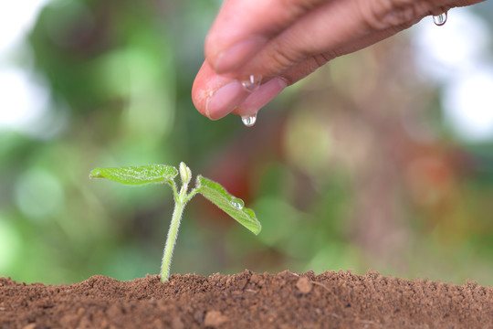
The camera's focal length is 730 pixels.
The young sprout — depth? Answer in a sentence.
From the viewpoint of this photo, the young sprout is 8.2 inches away.
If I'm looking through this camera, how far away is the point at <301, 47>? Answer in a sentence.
In this image, the depth of the point at <301, 47> is roughly 7.6 inches.
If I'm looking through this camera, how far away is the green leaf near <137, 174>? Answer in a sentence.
In this image, the depth of the green leaf near <137, 174> is roughly 8.1 inches.
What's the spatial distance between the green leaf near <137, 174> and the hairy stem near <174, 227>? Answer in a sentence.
The actual distance between the green leaf near <137, 174> and the hairy stem near <174, 227> is close to 0.7 inches.
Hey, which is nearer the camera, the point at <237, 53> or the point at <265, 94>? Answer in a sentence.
Of the point at <265, 94> and the point at <237, 53>, the one nearer the lens is the point at <237, 53>.
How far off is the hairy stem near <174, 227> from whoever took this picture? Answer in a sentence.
The hairy stem near <174, 227> lies at roughly 8.2 inches from the camera.
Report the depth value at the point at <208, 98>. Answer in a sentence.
The picture puts the point at <208, 98> at a depth of 8.4 inches.
